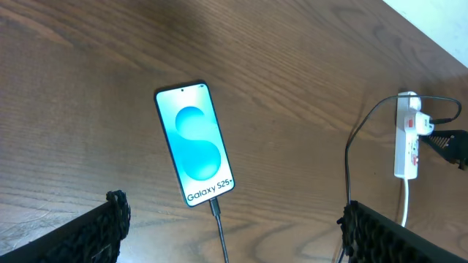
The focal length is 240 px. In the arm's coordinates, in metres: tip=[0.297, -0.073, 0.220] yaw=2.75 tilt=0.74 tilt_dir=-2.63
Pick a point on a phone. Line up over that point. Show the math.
Phone: pixel (183, 99)
Where the gripper would land: (144, 174)
Error right in the image ≈ 0.043 m
Error up in the image ≈ 0.096 m
Image right, in the arm's axes = (cos(yaw), sin(yaw)) = (cos(2.75), sin(2.75)) = (-0.924, 0.382)
Image up, in the arm's axes = (-sin(yaw), cos(yaw)) = (-0.382, -0.924)
Move = error right × image right + error up × image up = 0.043 × (-0.924, 0.382) + 0.096 × (-0.382, -0.924) = (-0.076, -0.072) m
Target = tip + move = (0.297, -0.073) + (-0.076, -0.072) = (0.221, -0.145) m
Length of the move = √((-0.076)² + (-0.072)²) = 0.105 m
Lined up before the move (within 0.02 m)? 0.105 ≥ 0.02, so no
